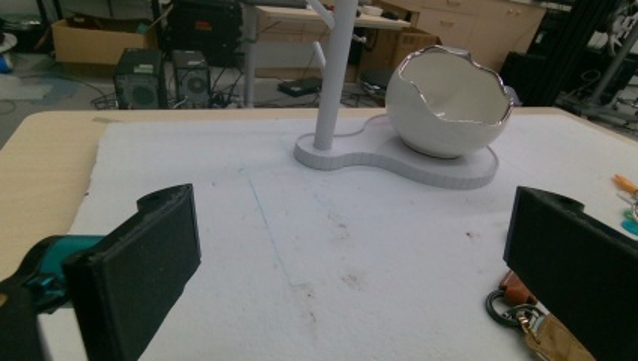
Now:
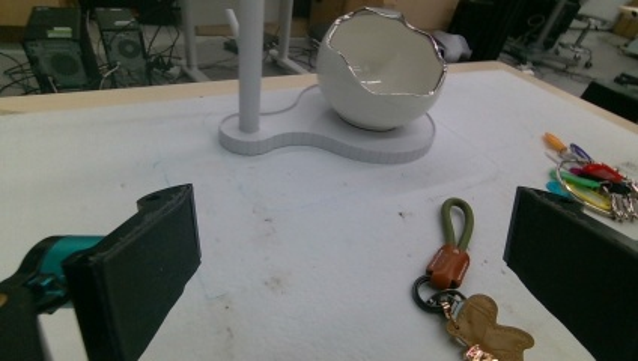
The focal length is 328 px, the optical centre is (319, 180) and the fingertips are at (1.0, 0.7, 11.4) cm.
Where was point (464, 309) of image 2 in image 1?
[544, 324]
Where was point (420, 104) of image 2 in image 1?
[485, 135]
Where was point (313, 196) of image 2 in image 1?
[383, 210]
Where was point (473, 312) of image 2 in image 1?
[554, 328]
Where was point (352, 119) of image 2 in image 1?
[418, 145]
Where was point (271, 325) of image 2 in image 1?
[351, 316]
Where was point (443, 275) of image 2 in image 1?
[518, 291]
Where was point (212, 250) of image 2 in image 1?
[293, 245]
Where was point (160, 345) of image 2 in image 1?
[251, 317]
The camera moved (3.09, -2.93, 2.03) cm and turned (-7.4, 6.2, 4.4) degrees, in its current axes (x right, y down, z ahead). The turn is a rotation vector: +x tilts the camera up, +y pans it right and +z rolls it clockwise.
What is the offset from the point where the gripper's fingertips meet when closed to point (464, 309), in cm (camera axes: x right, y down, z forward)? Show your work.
In image 1: (544, 324)
Lens distortion: small
With the camera's turn undone = (544, 324) rotated by (7.4, -6.2, -4.4) degrees = (495, 254)
Shift in y = 254 − 309 = -55 px
Pixels from centre = 254 − 180 = 74 px
Depth = (focal length × move down − pixels from centre × move ahead) / shift = (328 × (-2.93) − 74 × 2.03) / (-55) = (-961.04 − 150.22) / (-55) = -1111.26 / (-55) = 20.2 cm
Right of the camera = (x − centre x) × depth / focal length = (464 − 319) × 20.2 / 328 = 8.9 cm
Down from the camera = (y − centre y) × depth / focal length = (309 − 180) × 20.2 / 328 = 7.9 cm
From the fingertips = (right, down, depth) − fingertips = (8.9, 7.9, 20.2) − (1.0, 0.7, 11.4) = (7.9, 7.2, 8.8) cm
Between the fingers? no
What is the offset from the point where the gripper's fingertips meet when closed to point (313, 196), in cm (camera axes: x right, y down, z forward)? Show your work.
In image 1: (383, 210)
Lens distortion: small
With the camera's turn undone = (383, 210) rotated by (7.4, -6.2, -4.4) degrees = (347, 164)
Shift in x = 347 − 313 = 34 px
Pixels from centre = 347 − 319 = 28 px
Depth = (focal length × move right − pixels from centre × move ahead) / shift = (328 × 3.09 − 28 × 2.03) / 34 = (1013.52 − 56.84) / 34 = 956.68 / 34 = 28.1 cm
Right of the camera = (x − centre x) × depth / focal length = (313 − 319) × 28.1 / 328 = -0.5 cm
Down from the camera = (y − centre y) × depth / focal length = (196 − 180) × 28.1 / 328 = 1.4 cm
From the fingertips = (right, down, depth) − fingertips = (-0.5, 1.4, 28.1) − (1.0, 0.7, 11.4) = (-1.5, 0.7, 16.7) cm
Between the fingers? no
